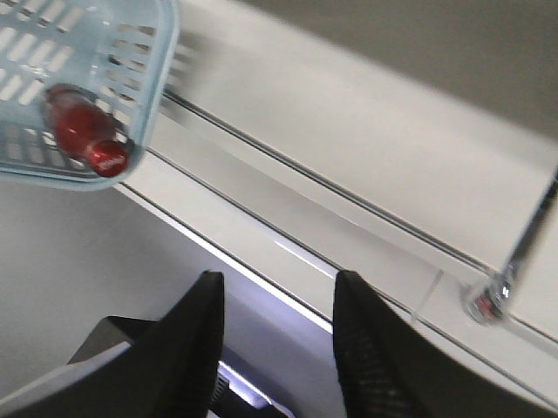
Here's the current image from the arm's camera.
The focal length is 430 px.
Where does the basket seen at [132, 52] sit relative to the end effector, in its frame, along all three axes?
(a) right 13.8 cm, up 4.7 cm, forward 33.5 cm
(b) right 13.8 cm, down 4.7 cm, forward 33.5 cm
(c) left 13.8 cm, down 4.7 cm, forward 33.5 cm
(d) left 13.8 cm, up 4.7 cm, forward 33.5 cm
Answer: (d) left 13.8 cm, up 4.7 cm, forward 33.5 cm
